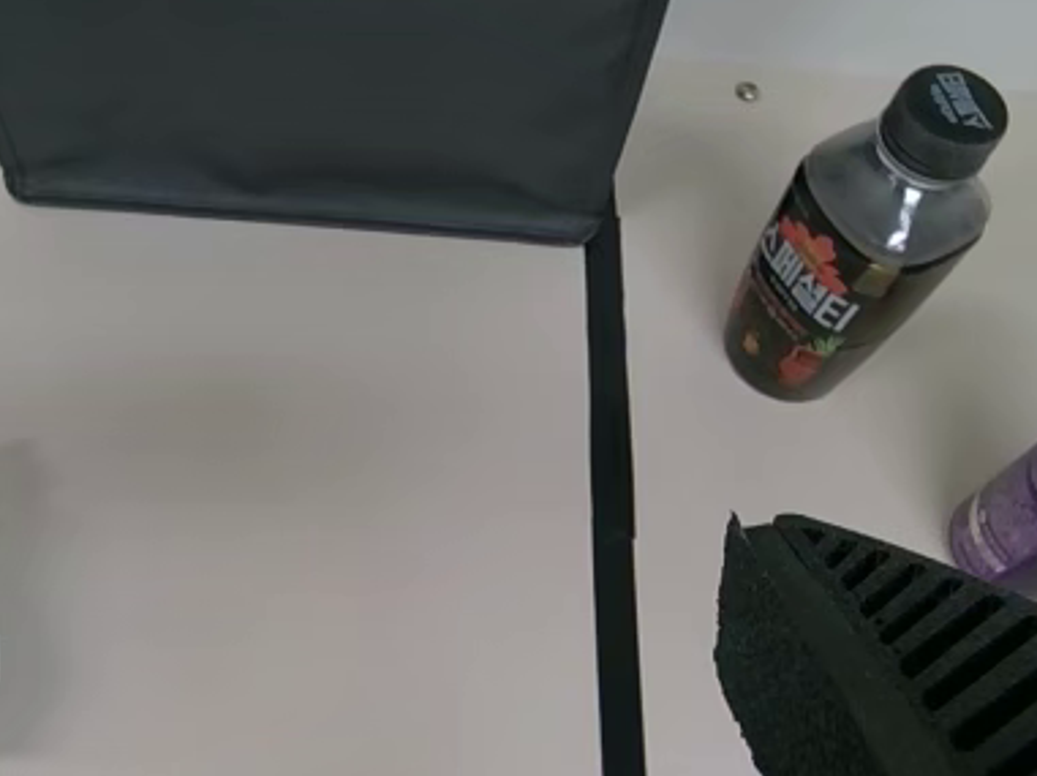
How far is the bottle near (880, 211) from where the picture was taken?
40.3 cm
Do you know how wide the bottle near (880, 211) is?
7.1 cm
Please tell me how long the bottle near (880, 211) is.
16.2 cm
